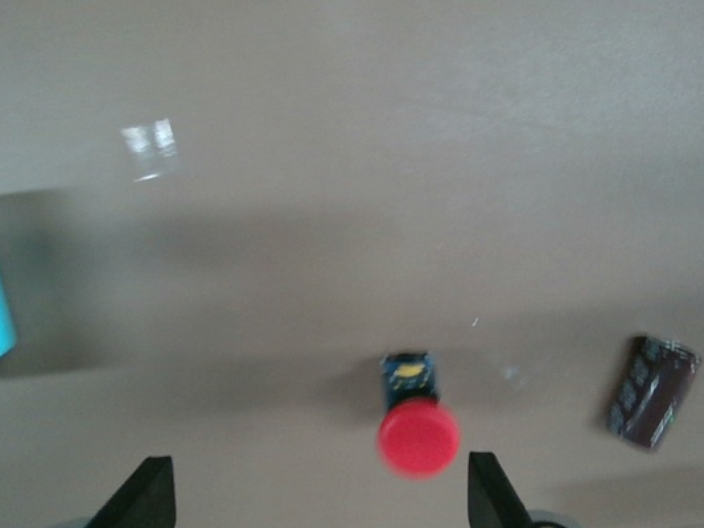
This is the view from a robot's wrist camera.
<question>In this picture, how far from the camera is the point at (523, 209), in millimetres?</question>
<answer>292</answer>
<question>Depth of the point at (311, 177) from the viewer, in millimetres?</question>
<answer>291</answer>
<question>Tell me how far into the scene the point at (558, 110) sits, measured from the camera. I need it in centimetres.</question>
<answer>28.1</answer>
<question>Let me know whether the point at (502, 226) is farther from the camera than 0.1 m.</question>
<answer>Yes</answer>
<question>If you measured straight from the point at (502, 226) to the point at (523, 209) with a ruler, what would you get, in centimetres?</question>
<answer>1.5</answer>
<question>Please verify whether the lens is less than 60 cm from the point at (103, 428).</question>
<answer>Yes</answer>
